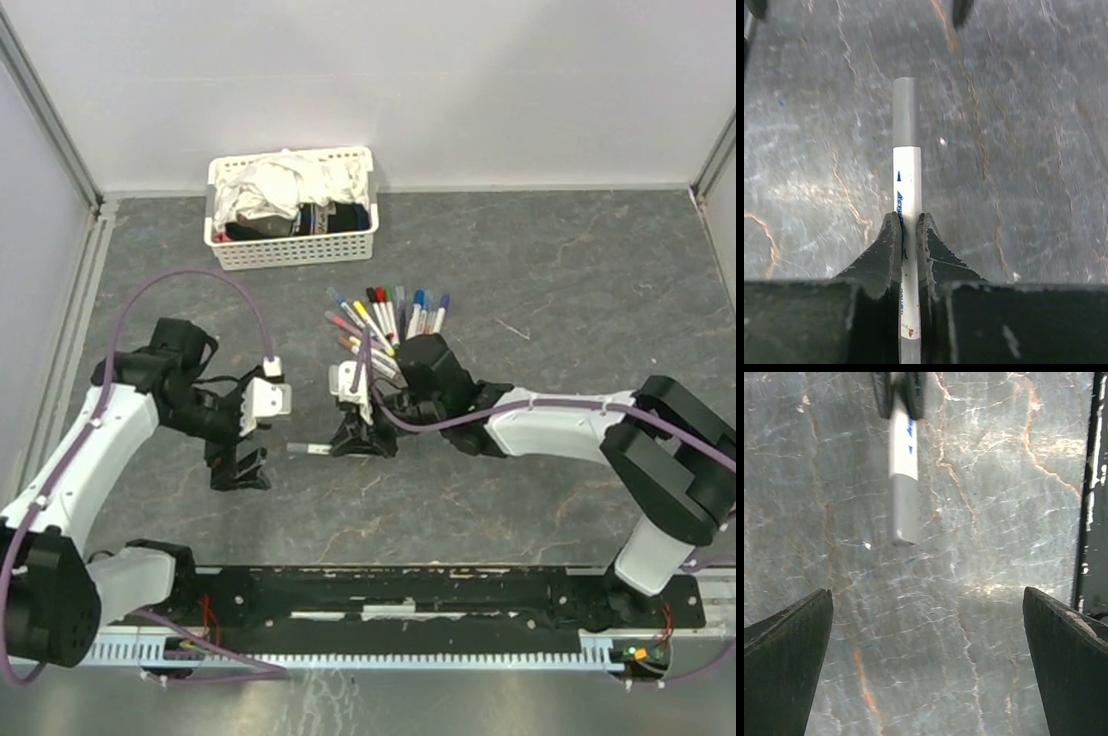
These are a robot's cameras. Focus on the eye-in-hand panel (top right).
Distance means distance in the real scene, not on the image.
[INFO] measured distance the spot at (1069, 124) to the spot at (996, 248): 11 centimeters
[INFO] nearer item, the white-barrelled pen @ (906, 182) vs the spot at (806, 257): the white-barrelled pen @ (906, 182)
[INFO] 3D distance between the white-barrelled pen @ (906, 182) and the spot at (889, 163): 10 centimeters
